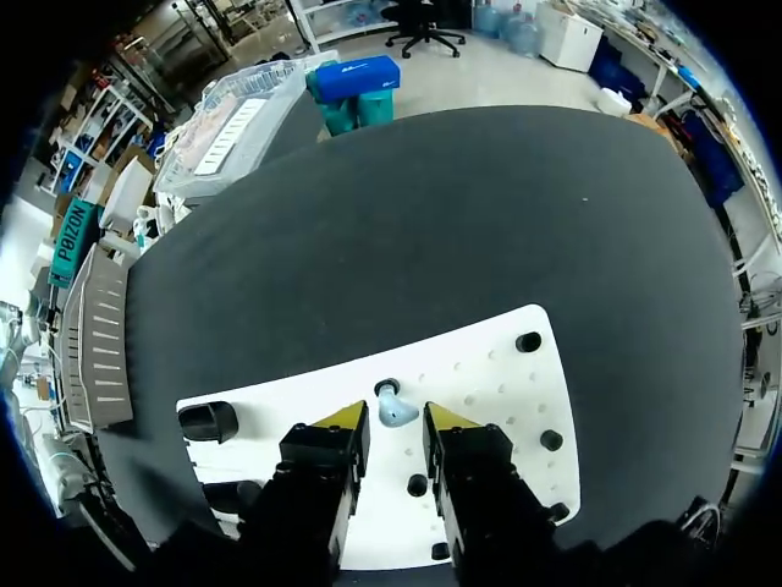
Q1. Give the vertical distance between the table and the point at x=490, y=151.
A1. 0.0 cm

